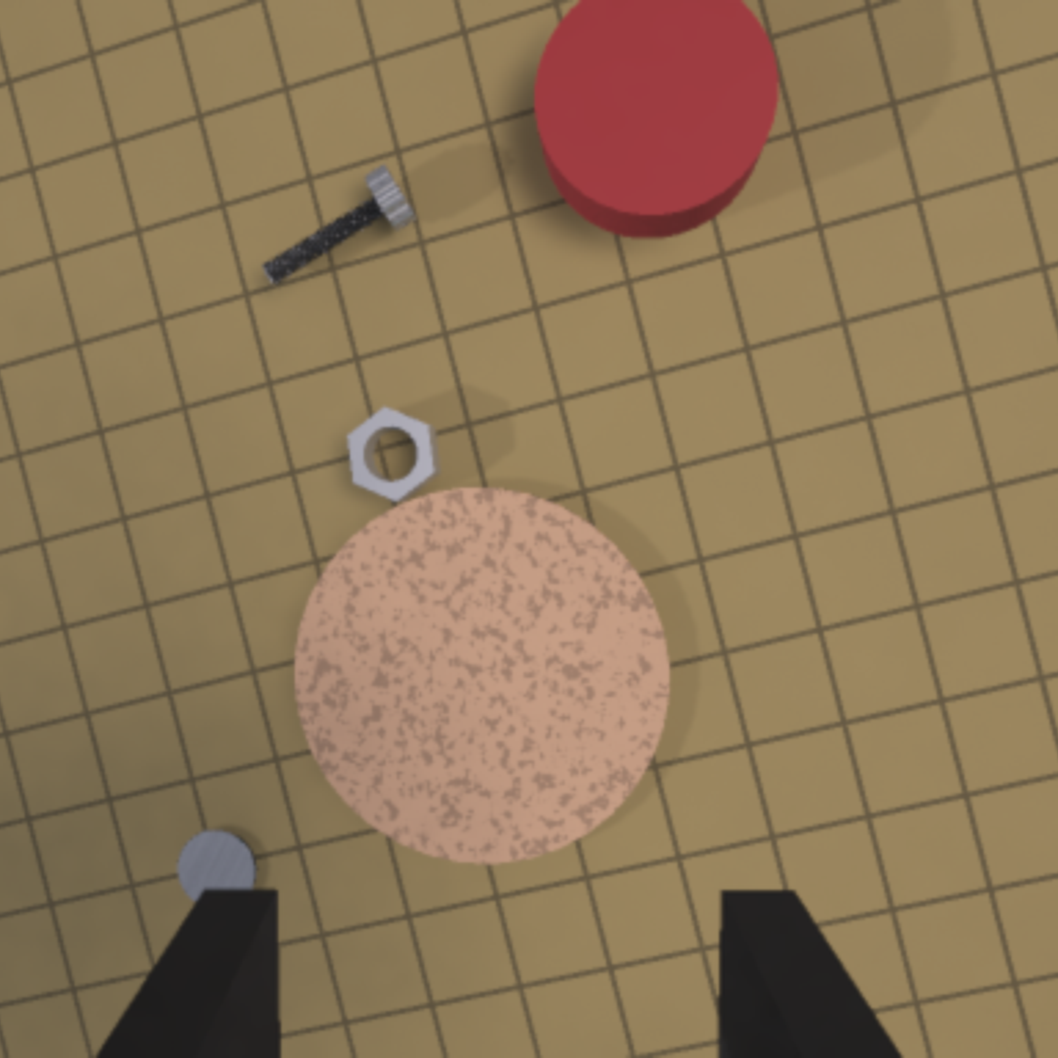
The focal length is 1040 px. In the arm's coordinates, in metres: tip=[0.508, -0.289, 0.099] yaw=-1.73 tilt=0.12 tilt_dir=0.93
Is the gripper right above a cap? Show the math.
Cap: pixel (654, 111)
Where the gripper would land: (565, 704)
Offset right in the picture ≈ 0.021 m
Offset up in the picture ≈ 0.131 m
Picture right, in the arm's axes = (cos(yaw), sin(yaw)) = (cos(-1.73), sin(-1.73)) = (-0.159, -0.987)
Picture up, in the arm's axes = (-sin(yaw), cos(yaw)) = (0.987, -0.159)
Move = offset right · picture right + offset up · picture up = 0.021 · (-0.159, -0.987) + 0.131 · (0.987, -0.159) = (0.126, -0.042) m
Goal = tip + move = (0.508, -0.289) + (0.126, -0.042) = (0.634, -0.331) m
Distance to move = √(0.126² + (-0.042)²) = 0.133 m
Lined up (within 0.02 m)? 0.133 ≥ 0.02, so no
